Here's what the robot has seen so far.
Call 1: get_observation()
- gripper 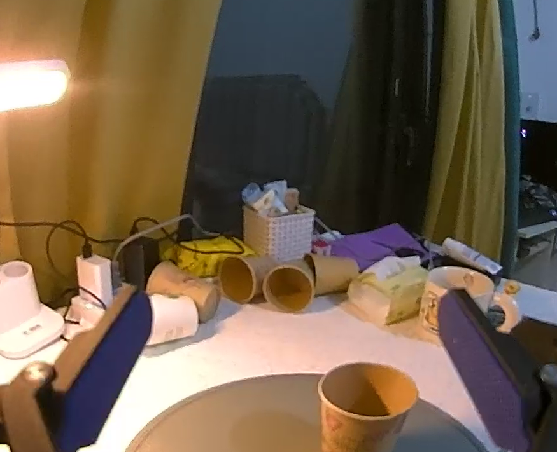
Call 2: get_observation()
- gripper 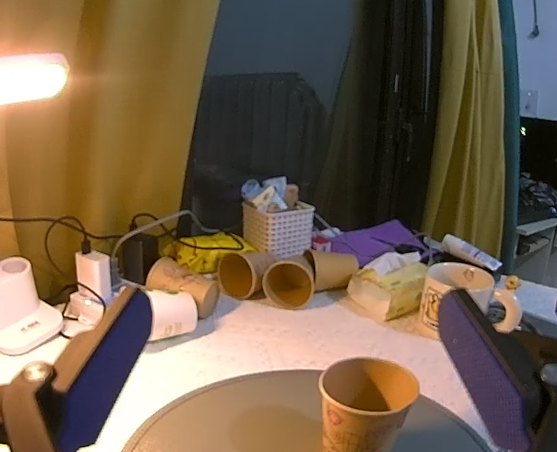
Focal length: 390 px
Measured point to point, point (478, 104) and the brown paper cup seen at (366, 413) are 120.7cm apart.
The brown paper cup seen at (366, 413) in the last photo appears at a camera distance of 23.6cm.
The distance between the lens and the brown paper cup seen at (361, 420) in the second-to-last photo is 23.8cm.
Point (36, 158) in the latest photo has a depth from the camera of 42.7cm.
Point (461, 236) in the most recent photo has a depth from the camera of 120.8cm.
